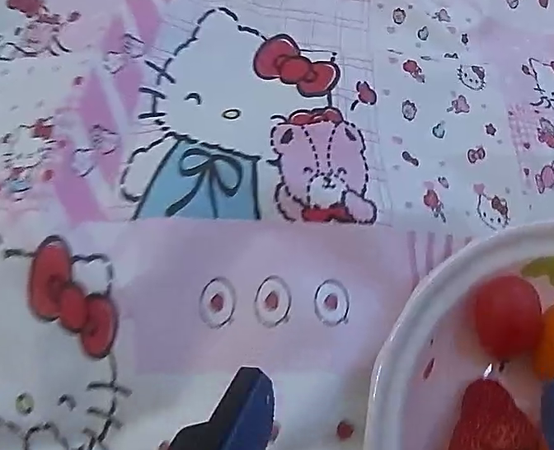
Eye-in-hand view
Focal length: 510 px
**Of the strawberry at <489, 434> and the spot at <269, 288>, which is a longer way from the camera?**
The spot at <269, 288>.

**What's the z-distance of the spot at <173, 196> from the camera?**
~20.3 cm.

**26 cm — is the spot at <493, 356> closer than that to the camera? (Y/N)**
Y.

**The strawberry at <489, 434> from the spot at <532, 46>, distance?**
~23.6 cm.

